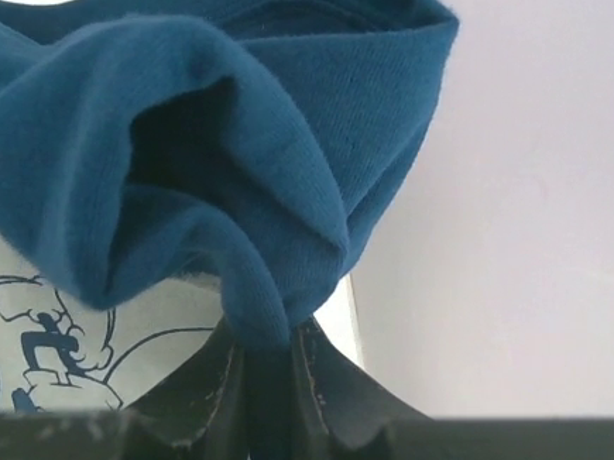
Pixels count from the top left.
farther one between the spot at (236, 422) and the spot at (404, 426):
spot at (236, 422)
camera range to the spot at (133, 323) (mm):
157
depth at the spot at (113, 254) (mm):
106
how much farther the spot at (462, 138) is than the spot at (295, 249) (mm):
301
the spot at (356, 329) distance to camera (mm):
523
the spot at (133, 323) / the spot at (236, 422) distance (mm):
86
